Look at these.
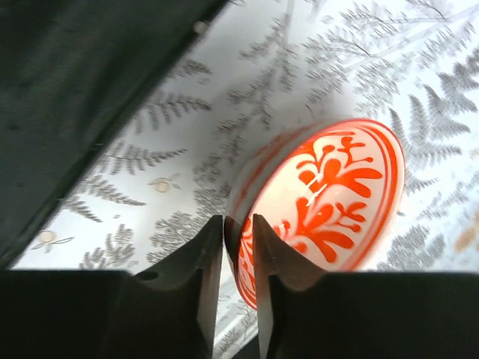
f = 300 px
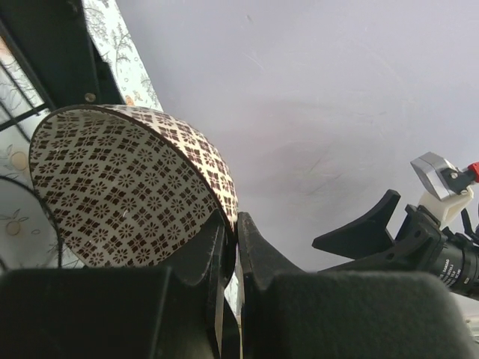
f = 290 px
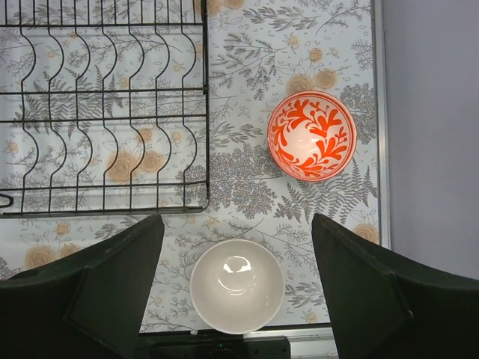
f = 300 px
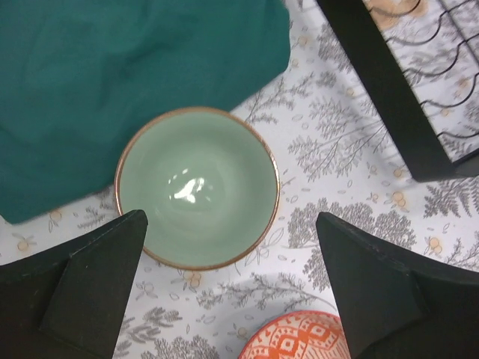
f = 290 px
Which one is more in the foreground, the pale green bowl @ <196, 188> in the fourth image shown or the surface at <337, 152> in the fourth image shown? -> The pale green bowl @ <196, 188> in the fourth image shown.
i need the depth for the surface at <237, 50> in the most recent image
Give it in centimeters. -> 24.9 centimetres.
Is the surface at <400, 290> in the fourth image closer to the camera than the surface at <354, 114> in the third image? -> Yes.
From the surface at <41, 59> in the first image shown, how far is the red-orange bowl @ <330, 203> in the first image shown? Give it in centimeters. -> 18.4 centimetres.
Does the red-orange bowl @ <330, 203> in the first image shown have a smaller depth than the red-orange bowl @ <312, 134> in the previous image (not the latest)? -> Yes.
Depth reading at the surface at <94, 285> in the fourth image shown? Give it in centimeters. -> 9.7 centimetres.
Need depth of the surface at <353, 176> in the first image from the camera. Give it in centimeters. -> 19.2 centimetres.
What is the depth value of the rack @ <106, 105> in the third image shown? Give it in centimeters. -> 41.3 centimetres.
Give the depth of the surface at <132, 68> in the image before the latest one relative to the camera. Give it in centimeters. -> 41.6 centimetres.
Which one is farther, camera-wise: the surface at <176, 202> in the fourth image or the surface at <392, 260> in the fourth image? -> The surface at <176, 202> in the fourth image.
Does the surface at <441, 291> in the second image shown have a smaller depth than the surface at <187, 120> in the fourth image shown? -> Yes.
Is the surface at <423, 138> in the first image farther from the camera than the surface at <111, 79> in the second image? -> Yes.
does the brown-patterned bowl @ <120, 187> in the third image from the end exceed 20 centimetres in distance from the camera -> No.
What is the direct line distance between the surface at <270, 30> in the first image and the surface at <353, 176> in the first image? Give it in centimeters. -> 10.3 centimetres.
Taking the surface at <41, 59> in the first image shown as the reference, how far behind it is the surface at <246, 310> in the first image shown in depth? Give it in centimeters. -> 12.5 centimetres.
